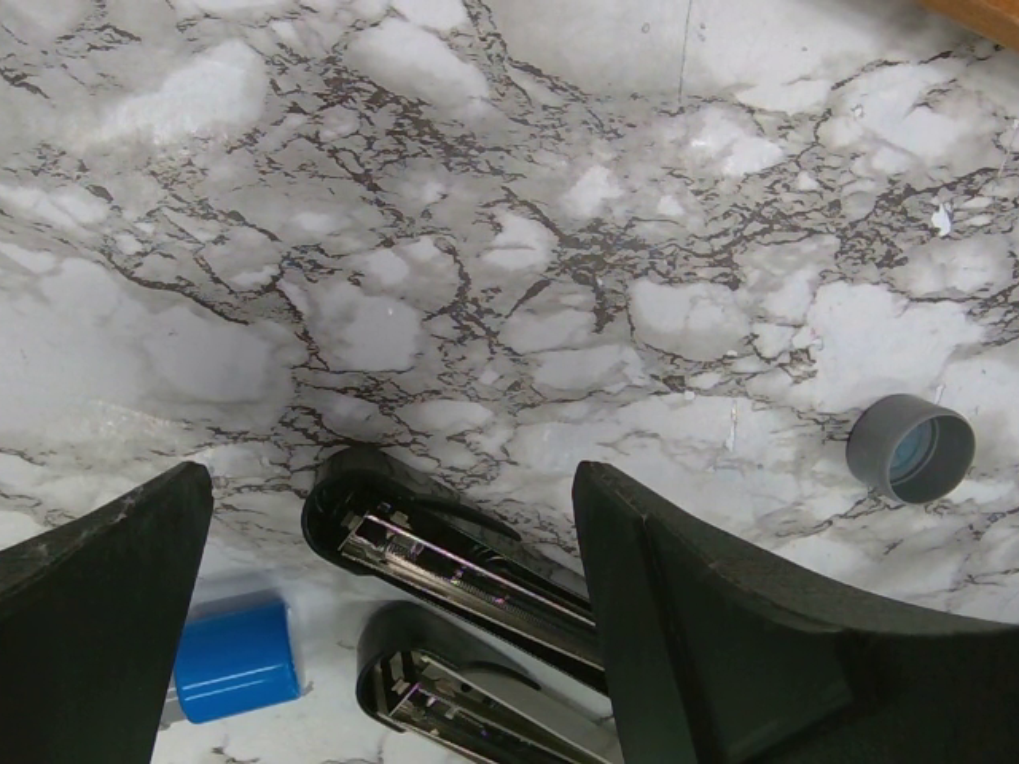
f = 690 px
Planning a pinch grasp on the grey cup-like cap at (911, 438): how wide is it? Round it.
about 4 cm

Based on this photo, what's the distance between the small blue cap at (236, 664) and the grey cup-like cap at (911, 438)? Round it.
about 22 cm

